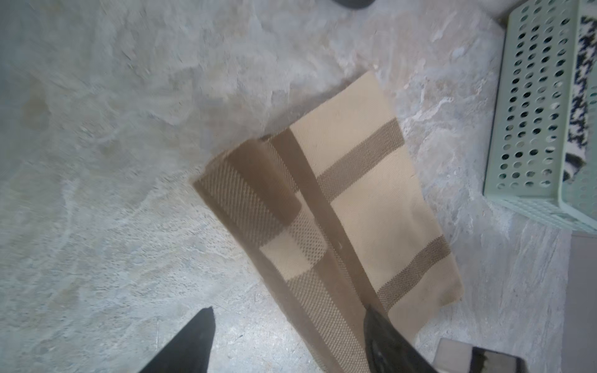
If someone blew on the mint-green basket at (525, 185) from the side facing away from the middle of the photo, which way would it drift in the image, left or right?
left
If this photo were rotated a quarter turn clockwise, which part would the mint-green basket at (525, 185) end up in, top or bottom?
bottom
